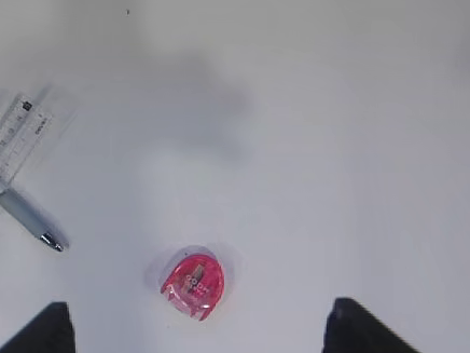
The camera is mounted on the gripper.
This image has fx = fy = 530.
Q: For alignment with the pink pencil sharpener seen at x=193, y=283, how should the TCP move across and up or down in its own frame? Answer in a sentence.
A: Go 0.1 inches to the right and 4.7 inches down.
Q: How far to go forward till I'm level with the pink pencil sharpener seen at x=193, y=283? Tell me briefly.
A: 7.7 inches more.
